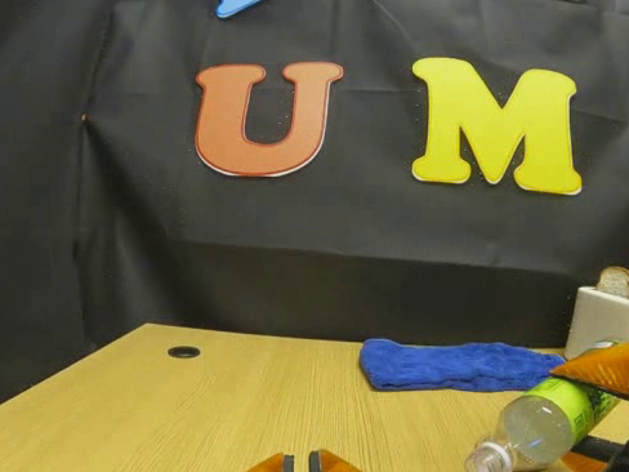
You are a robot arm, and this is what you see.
How much farther from the camera is the spot at x=141, y=49 than the spot at x=459, y=289? Answer in millimeters. Number only. -> 130
How much farther from the camera is the spot at x=13, y=83 than the spot at x=389, y=431? Answer in millimeters. Number only. -> 219
Using depth, how far is the spot at x=313, y=152 from the spot at x=141, y=49? Answer in millimeters. Number only. -> 534
Could you estimate how far the spot at x=308, y=217 is from the camera? Answer in millimeters. Number only. -> 771
Depth estimate for the spot at x=605, y=148, please. Answer in millimeters. Number only. -> 677
Give me the depth of the spot at x=313, y=152. Answer in millimeters. Number only. -> 795
Taking depth into account, what's the distance between the spot at x=459, y=289 and the spot at x=13, y=83? Answer in millimeters. Number only. -> 994
